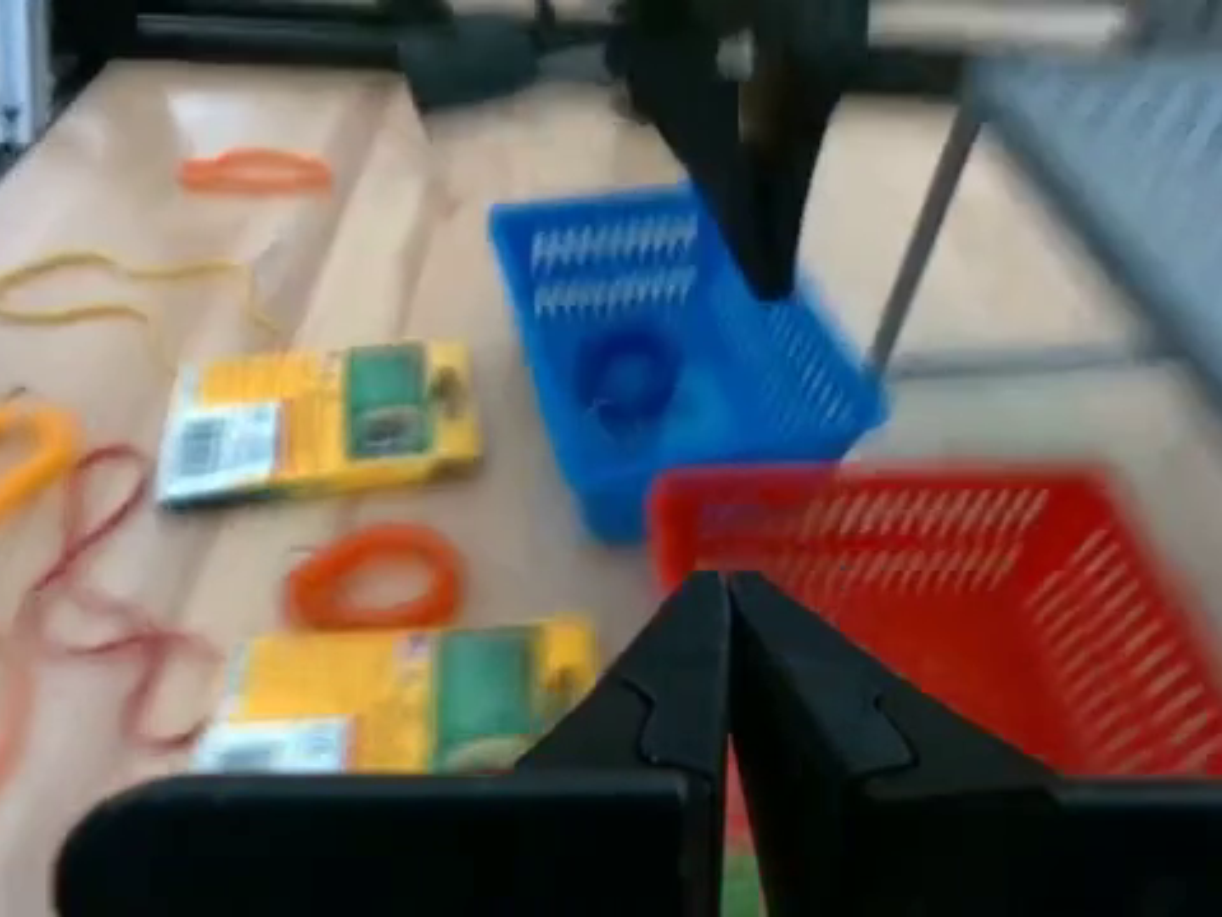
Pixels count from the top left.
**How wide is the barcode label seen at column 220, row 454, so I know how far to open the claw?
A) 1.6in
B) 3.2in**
A

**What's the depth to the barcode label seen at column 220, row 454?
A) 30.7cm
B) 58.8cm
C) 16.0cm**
A

